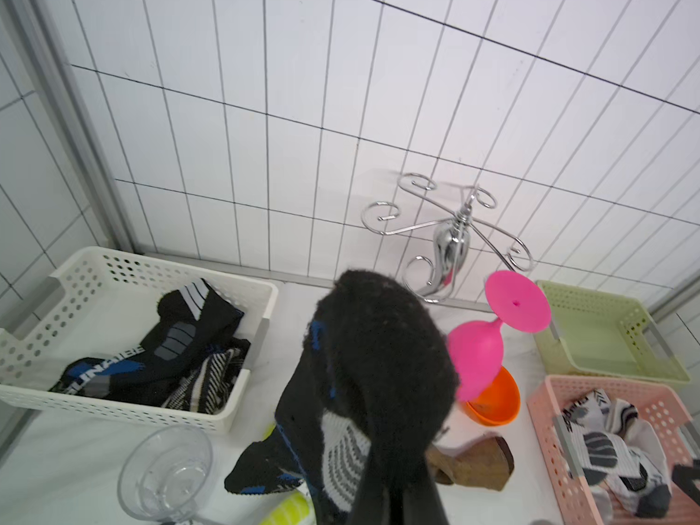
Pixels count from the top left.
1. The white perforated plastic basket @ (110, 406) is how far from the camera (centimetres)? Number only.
40.2
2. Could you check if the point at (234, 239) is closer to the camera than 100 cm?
yes
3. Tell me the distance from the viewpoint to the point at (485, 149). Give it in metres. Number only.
0.490
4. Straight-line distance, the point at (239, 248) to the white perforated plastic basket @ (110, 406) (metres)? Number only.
0.328
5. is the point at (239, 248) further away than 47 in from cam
no
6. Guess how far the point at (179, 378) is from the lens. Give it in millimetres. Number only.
480
